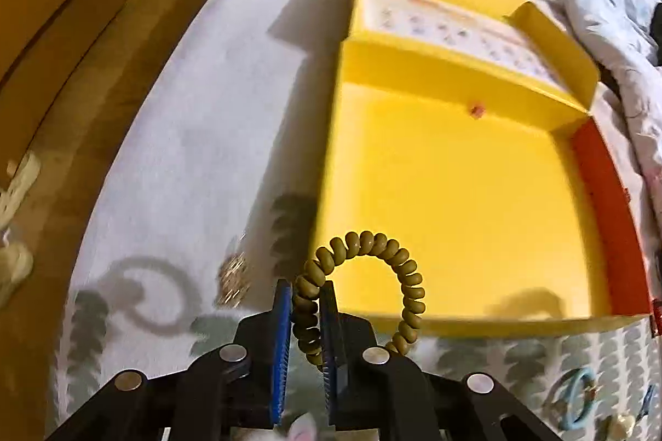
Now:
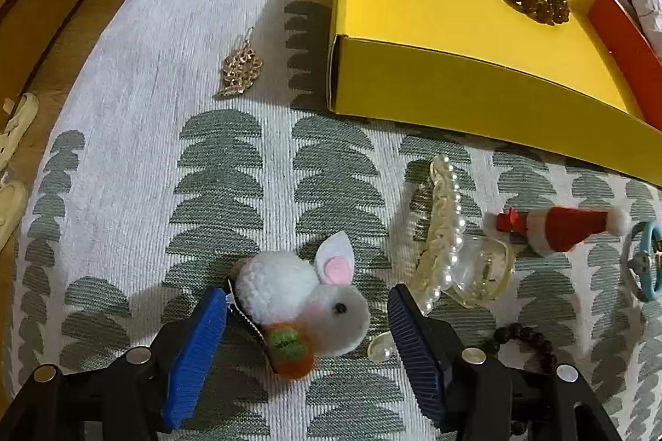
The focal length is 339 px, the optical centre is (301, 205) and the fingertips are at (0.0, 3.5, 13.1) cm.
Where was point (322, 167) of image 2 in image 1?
[297, 365]
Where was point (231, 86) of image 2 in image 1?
[228, 295]
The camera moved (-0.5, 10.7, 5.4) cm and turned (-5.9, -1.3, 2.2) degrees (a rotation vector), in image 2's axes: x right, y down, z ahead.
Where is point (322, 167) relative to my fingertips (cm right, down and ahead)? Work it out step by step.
Match in image 1: (297, 365)
Lens distortion: too large to triangulate
Depth by eye ≈ 17.1 cm
Right of the camera = (x - centre x) · depth / focal length = (322 - 301) · 17.1 / 339 = 1.1 cm
Down from the camera = (y - centre y) · depth / focal length = (167 - 205) · 17.1 / 339 = -1.9 cm
Offset = (right, down, depth) - fingertips = (1.1, -1.9, 17.1) - (0.0, 3.5, 13.1) = (1.1, -5.4, 4.0) cm
Between the fingers? no
